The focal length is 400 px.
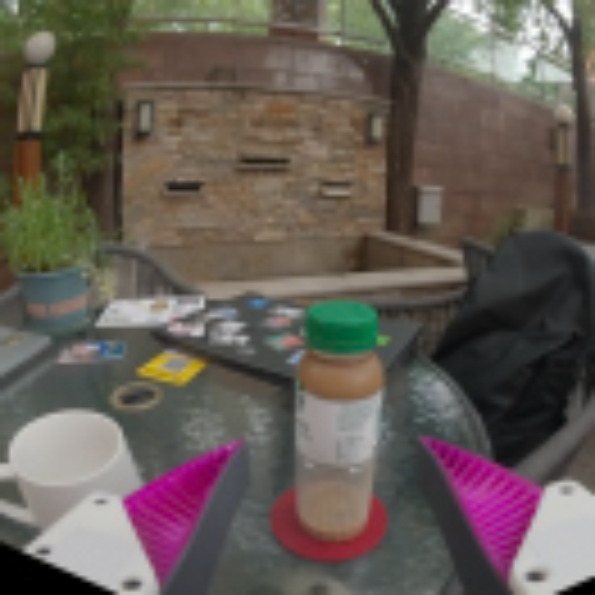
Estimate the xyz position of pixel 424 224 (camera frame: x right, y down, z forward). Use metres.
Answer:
(1.476, -0.852, 4.428)

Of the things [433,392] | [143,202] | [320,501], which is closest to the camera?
[320,501]

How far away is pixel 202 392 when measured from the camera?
1.464 ft

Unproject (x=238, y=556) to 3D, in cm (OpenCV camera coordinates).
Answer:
(-4.4, 17.5, 22.6)

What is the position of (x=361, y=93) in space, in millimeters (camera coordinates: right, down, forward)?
(619, -2113, 3690)

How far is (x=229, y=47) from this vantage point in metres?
3.051

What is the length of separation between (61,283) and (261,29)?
3.569 meters

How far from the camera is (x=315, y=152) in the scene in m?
3.649

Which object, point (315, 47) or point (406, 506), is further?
point (315, 47)

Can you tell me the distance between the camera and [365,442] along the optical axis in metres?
0.220

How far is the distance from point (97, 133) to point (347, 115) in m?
2.417

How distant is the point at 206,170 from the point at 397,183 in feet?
6.607

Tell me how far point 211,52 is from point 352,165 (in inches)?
71.06

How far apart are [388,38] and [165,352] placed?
431.9 centimetres

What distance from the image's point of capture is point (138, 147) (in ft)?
9.697

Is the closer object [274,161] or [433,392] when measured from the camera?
[433,392]

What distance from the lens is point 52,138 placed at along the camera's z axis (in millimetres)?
2089

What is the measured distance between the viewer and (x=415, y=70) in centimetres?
366.4

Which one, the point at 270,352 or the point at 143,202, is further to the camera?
the point at 143,202

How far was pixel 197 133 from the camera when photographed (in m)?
3.144

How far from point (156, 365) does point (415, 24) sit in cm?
439.7

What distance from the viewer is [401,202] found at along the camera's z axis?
13.474 ft

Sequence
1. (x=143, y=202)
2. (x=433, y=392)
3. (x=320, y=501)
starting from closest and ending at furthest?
1. (x=320, y=501)
2. (x=433, y=392)
3. (x=143, y=202)
